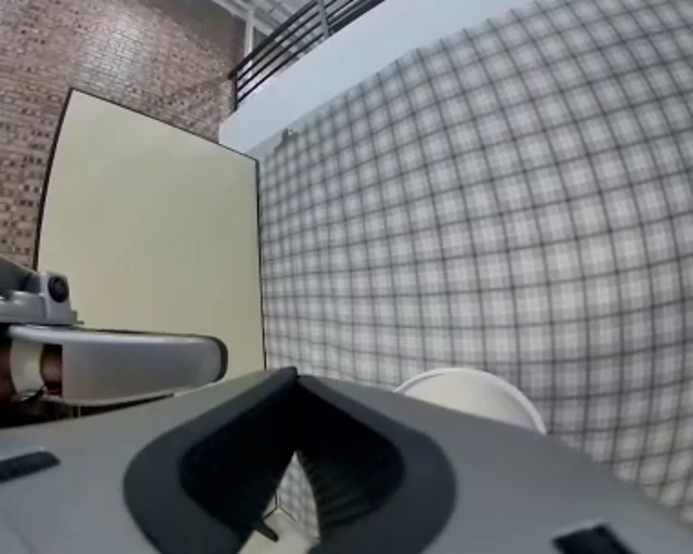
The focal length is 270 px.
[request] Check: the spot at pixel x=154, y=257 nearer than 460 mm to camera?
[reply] No
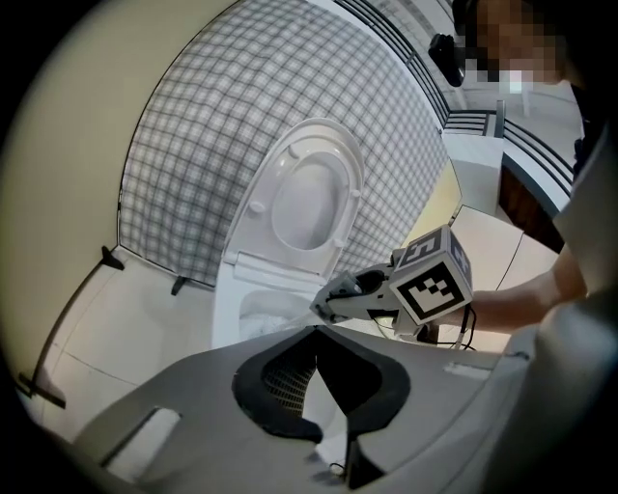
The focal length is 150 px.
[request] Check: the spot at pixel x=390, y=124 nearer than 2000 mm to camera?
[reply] Yes
